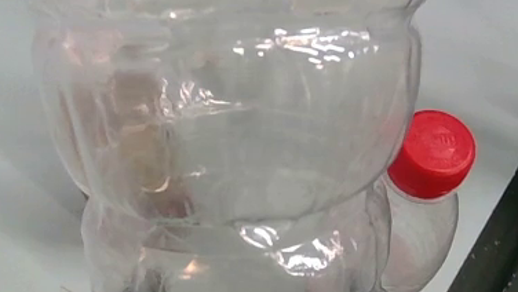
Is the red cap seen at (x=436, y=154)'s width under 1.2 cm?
Nope

